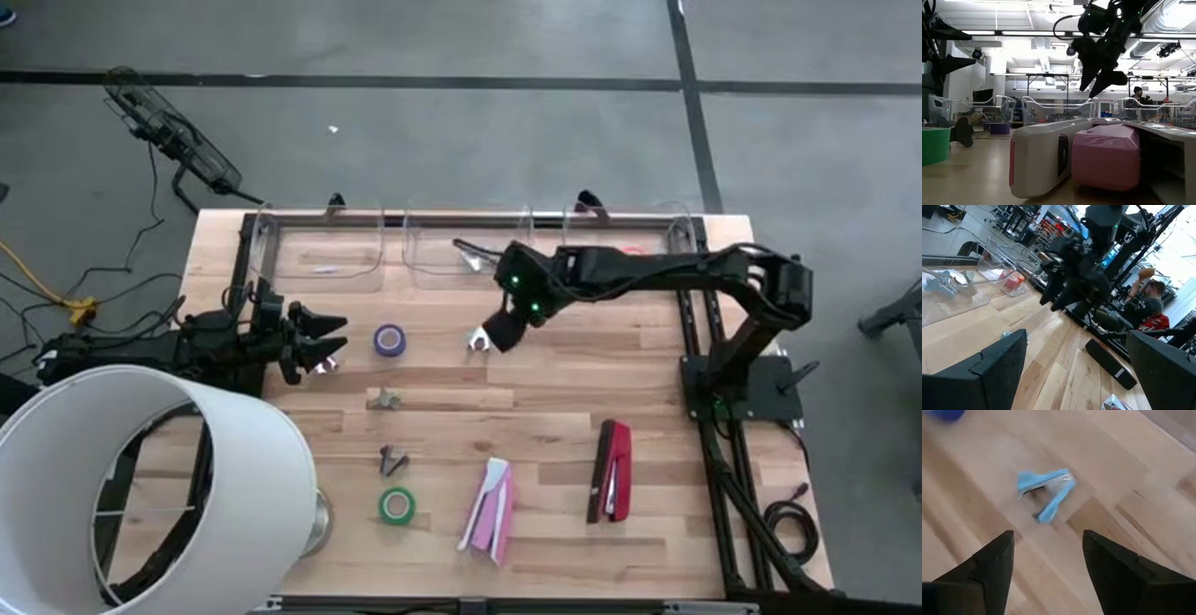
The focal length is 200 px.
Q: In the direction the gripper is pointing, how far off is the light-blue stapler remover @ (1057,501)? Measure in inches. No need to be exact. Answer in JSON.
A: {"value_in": 3}
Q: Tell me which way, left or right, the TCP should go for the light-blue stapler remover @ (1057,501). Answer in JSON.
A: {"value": "right"}
